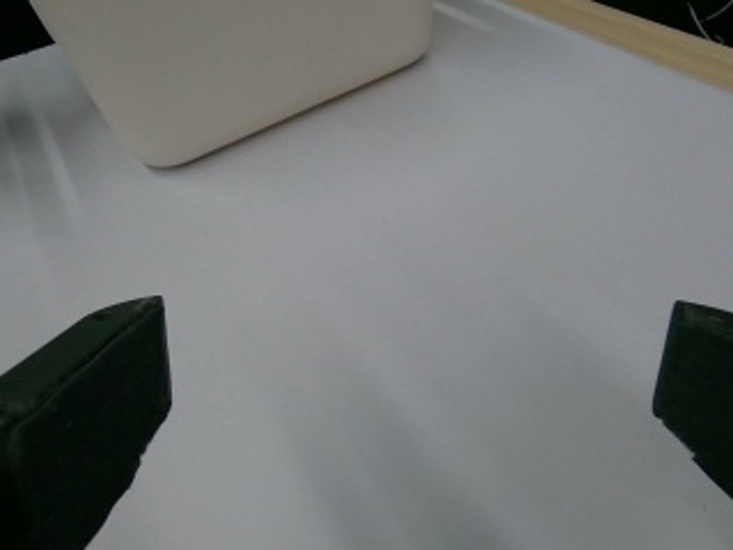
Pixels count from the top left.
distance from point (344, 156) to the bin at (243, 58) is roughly 8.4 cm
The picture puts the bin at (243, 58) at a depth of 29.8 cm.
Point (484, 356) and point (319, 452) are 8.2 cm apart.
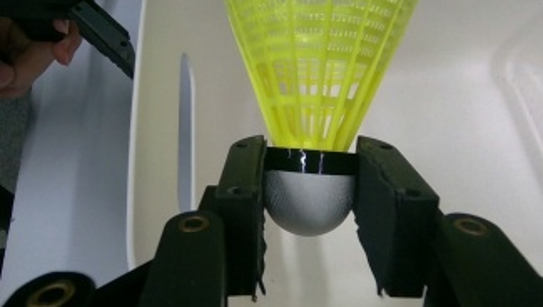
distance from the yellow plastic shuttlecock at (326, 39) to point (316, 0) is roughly 0.9 cm
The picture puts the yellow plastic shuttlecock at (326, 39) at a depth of 8.6 cm.
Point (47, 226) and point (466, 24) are 32.6 cm apart.
